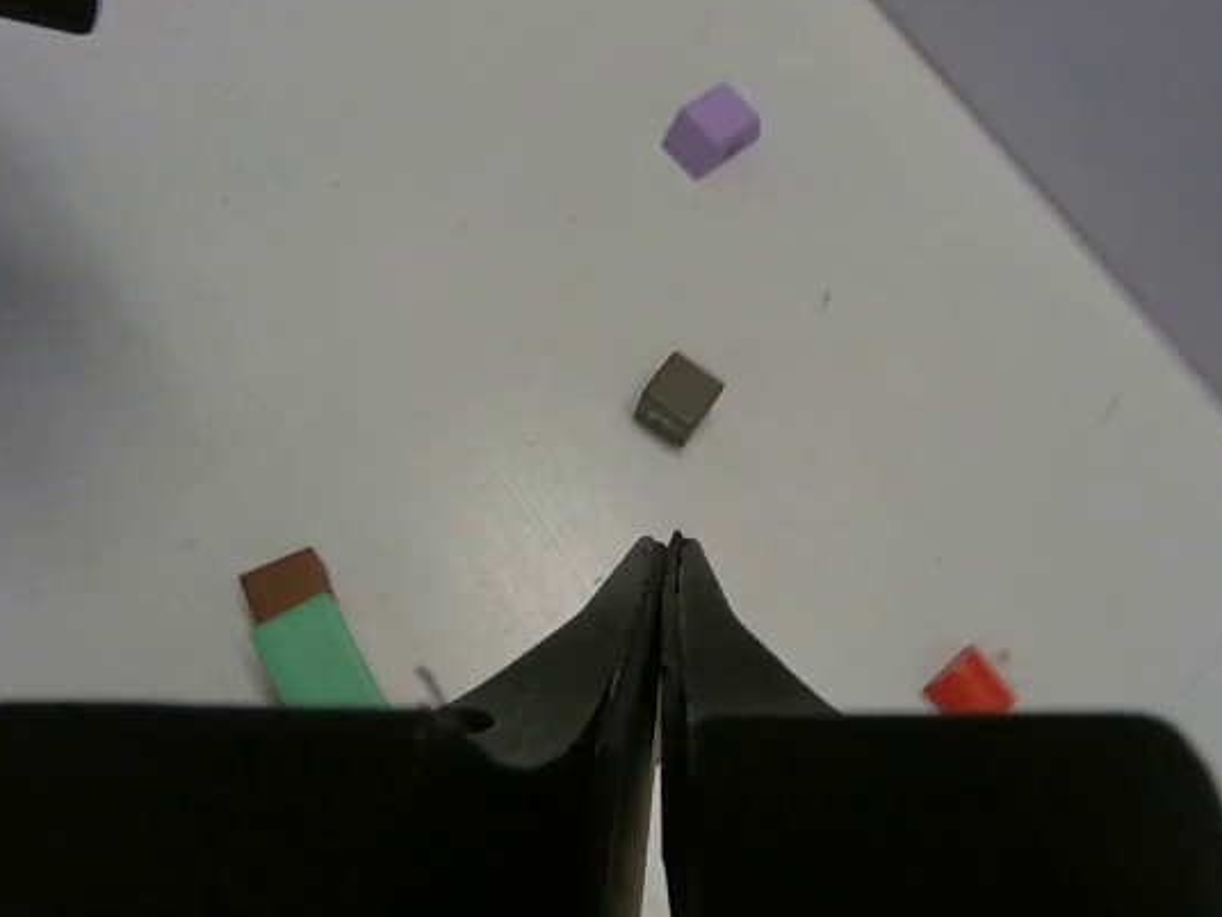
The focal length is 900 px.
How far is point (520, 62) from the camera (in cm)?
49.6
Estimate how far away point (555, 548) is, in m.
0.409
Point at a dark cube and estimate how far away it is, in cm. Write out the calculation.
Pixel: (678, 400)
Edges: (655, 431), (698, 367)
Span in the image = √((698 − 655)² + (431 − 367)²) = 77 px
Actual span ≈ 3.7 cm
Depth = focal length × actual span ÷ span in the image = 900 × 3.7 ÷ 77 = 43.2 cm
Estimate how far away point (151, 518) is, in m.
0.376
